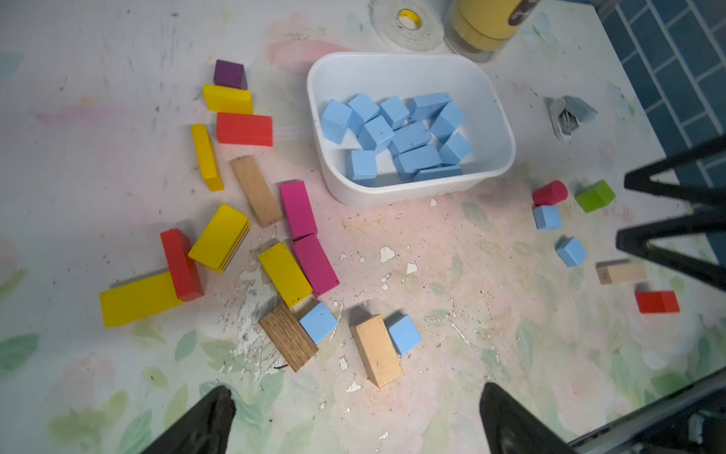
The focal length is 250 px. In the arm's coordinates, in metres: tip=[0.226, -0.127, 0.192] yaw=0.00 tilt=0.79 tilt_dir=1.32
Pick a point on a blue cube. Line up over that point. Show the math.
Blue cube: at (404, 335)
Spot straight below the gripper: (313, 349)
Error right in the image ≈ 0.097 m
Error up in the image ≈ 0.011 m
Image right, in the arm's axes = (cos(yaw), sin(yaw)) = (cos(0.00), sin(0.00)) = (1.000, 0.000)
Image up, in the arm's axes = (-sin(yaw), cos(yaw)) = (0.000, 1.000)
Move = error right * image right + error up * image up = 0.097 * (1.000, 0.000) + 0.011 * (0.000, 1.000) = (0.097, 0.011) m
Target = tip + move = (0.226, -0.127) + (0.097, 0.011) = (0.323, -0.116) m
Distance to move = sqrt(0.097^2 + 0.011^2) = 0.098 m
Lined up before the move (within 0.02 m)? 0.098 >= 0.02, so no
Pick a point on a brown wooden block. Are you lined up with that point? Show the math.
Brown wooden block: at (281, 325)
Spot straight below the gripper: (313, 349)
Error right in the image ≈ -0.033 m
Error up in the image ≈ 0.021 m
Image right, in the arm's axes = (cos(yaw), sin(yaw)) = (cos(0.00), sin(0.00)) = (1.000, 0.000)
Image up, in the arm's axes = (-sin(yaw), cos(yaw)) = (0.000, 1.000)
Move = error right * image right + error up * image up = -0.033 * (1.000, 0.000) + 0.021 * (0.000, 1.000) = (-0.033, 0.021) m
Target = tip + move = (0.226, -0.127) + (-0.033, 0.021) = (0.193, -0.106) m
Distance to move = sqrt((-0.033)^2 + 0.021^2) = 0.039 m
Lined up (within 0.02 m)? 0.039 >= 0.02, so no
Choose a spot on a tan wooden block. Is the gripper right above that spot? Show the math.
Tan wooden block: at (250, 177)
Spot straight below the gripper: (313, 349)
Error right in the image ≈ -0.077 m
Error up in the image ≈ 0.169 m
Image right, in the arm's axes = (cos(yaw), sin(yaw)) = (cos(0.00), sin(0.00)) = (1.000, 0.000)
Image up, in the arm's axes = (-sin(yaw), cos(yaw)) = (0.000, 1.000)
Move = error right * image right + error up * image up = -0.077 * (1.000, 0.000) + 0.169 * (0.000, 1.000) = (-0.077, 0.169) m
Target = tip + move = (0.226, -0.127) + (-0.077, 0.169) = (0.149, 0.042) m
Distance to move = sqrt((-0.077)^2 + 0.169^2) = 0.186 m
Lined up (within 0.02 m)? 0.186 >= 0.02, so no
